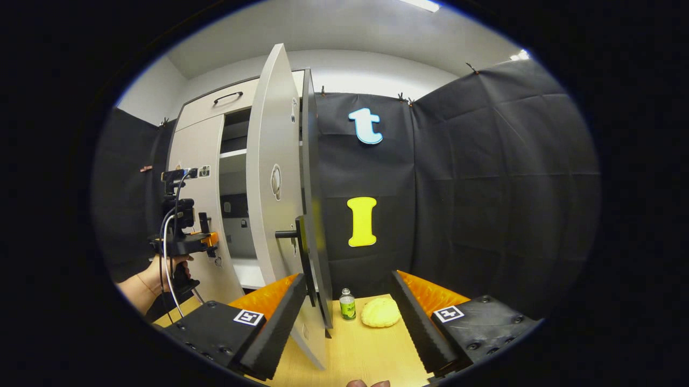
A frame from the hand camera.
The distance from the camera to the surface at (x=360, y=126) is ninety-eight centimetres.
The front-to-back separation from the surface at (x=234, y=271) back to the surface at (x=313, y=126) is twelve centimetres.
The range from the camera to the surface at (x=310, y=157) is forty-three centimetres.
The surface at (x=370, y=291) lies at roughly one hundred one centimetres from the camera.
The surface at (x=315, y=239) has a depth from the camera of forty centimetres.
